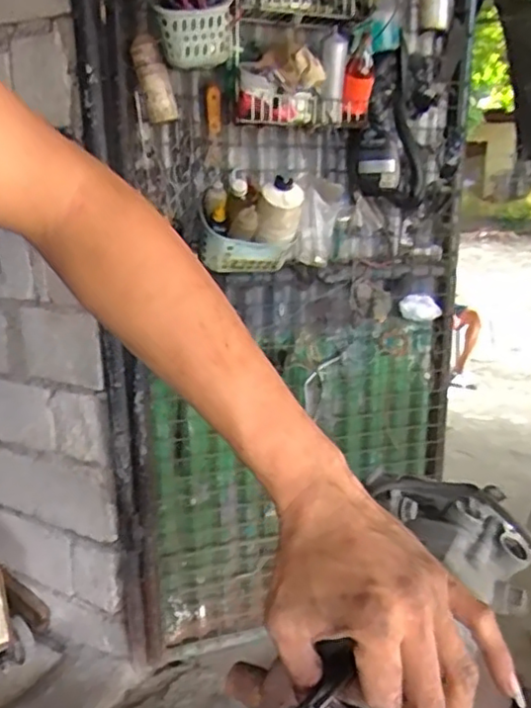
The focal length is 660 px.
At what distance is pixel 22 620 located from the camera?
5.892 ft

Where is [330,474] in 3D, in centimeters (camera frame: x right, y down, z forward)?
(4.0, 7.3, 40.0)

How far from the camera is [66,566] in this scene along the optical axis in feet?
5.931

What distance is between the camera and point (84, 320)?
158.1cm

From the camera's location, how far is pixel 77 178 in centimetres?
39.7

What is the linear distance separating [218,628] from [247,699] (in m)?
1.304

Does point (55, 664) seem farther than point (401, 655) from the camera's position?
Yes

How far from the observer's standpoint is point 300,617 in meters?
0.366

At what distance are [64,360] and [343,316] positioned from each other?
71.3cm

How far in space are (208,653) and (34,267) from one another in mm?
1110

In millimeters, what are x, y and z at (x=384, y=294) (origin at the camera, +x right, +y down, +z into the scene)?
(310, -156, 1709)

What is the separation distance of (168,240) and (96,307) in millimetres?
63

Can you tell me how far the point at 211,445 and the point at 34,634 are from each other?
0.793m

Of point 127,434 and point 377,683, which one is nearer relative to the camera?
point 377,683

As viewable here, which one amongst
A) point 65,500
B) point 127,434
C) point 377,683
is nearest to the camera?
point 377,683

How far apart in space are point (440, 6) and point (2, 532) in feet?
6.013

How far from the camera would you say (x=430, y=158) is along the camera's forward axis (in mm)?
1682

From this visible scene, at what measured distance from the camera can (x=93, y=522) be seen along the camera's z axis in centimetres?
171.7

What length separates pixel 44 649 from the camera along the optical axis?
6.007ft

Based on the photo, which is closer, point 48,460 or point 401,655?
point 401,655

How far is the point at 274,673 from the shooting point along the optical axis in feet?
1.926

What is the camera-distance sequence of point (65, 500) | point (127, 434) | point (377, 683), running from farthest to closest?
point (65, 500) > point (127, 434) > point (377, 683)

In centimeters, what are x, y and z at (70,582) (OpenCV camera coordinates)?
(-53.8, 63.3, 181.4)
